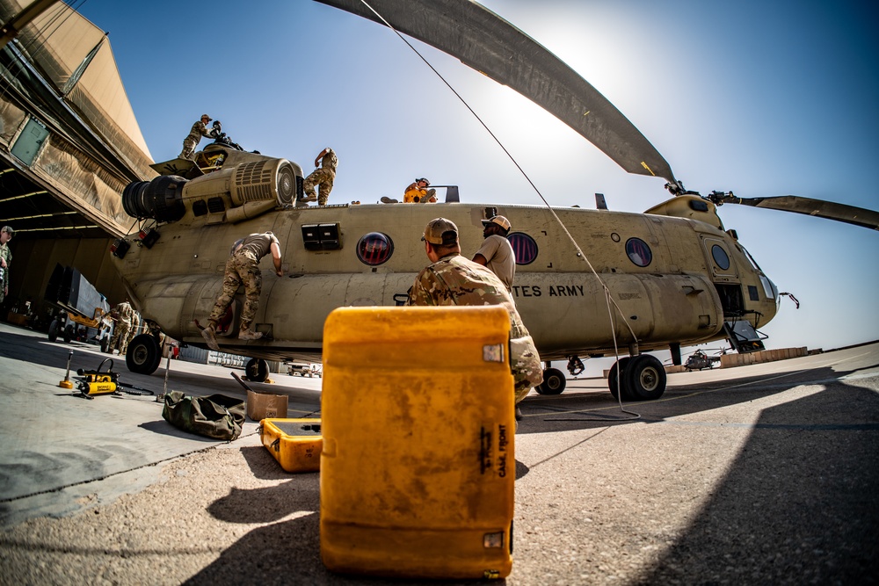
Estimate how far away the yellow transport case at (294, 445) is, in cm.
192.5
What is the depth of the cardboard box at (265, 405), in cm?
315.0
